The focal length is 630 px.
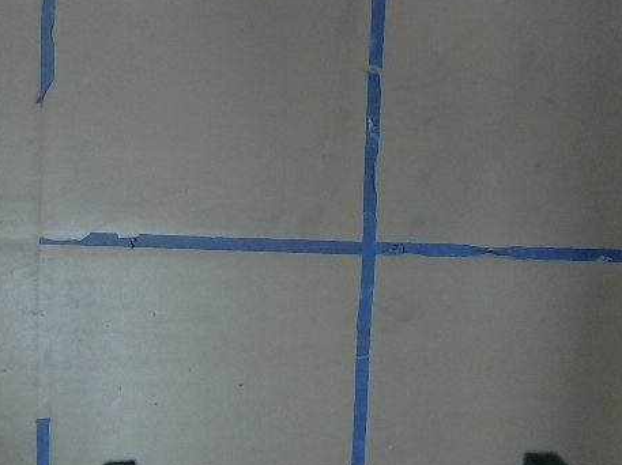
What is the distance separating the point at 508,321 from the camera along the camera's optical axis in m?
0.491

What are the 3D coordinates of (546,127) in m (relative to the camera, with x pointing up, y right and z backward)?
(0.079, 0.175, -0.483)

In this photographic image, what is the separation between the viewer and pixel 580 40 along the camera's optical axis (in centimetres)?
48.0

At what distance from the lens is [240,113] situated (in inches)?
18.57

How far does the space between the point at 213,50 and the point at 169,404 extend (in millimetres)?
271

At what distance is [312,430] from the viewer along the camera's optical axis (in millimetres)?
490

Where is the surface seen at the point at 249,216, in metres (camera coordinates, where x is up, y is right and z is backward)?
(0.012, -0.046, -0.477)

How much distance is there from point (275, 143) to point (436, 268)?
6.07 inches

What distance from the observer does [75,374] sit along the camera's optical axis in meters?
0.480

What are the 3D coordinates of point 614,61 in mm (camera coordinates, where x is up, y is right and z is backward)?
(126, 224, -482)

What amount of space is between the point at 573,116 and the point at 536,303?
14.3 centimetres

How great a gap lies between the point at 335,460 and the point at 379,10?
13.53 inches

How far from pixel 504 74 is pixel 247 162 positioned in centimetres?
20.2

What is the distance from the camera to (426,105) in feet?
1.568

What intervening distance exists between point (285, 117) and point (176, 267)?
140 mm

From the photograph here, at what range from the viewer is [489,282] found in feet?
1.603

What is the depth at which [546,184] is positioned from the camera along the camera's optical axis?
48.6cm

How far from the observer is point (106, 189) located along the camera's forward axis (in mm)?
471
